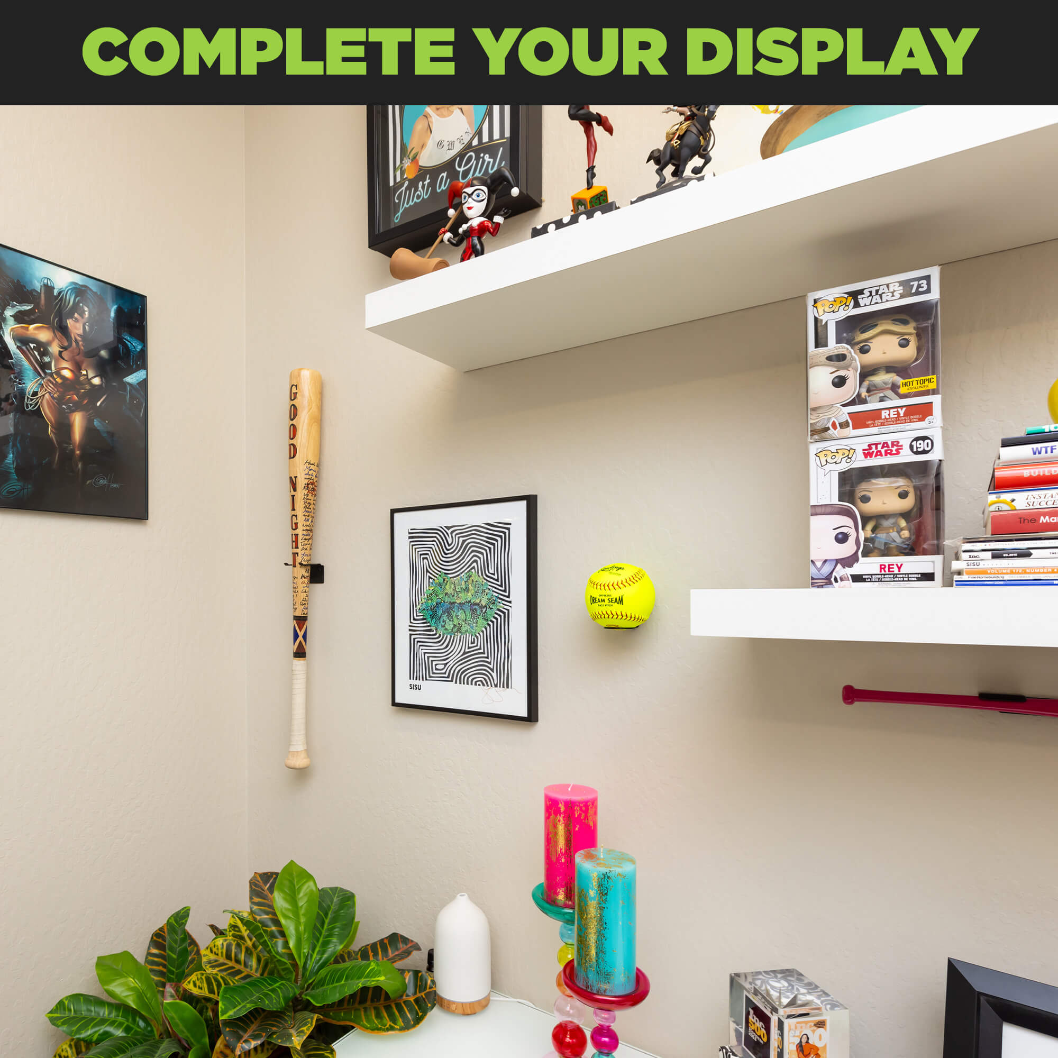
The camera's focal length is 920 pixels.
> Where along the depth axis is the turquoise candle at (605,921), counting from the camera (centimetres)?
105 centimetres
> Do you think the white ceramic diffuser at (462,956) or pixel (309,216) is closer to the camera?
the white ceramic diffuser at (462,956)
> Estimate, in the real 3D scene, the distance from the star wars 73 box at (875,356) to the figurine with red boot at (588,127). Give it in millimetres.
507 millimetres
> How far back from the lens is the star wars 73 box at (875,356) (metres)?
0.96 metres
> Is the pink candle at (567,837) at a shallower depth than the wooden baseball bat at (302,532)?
yep
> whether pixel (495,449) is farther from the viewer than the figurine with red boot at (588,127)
yep
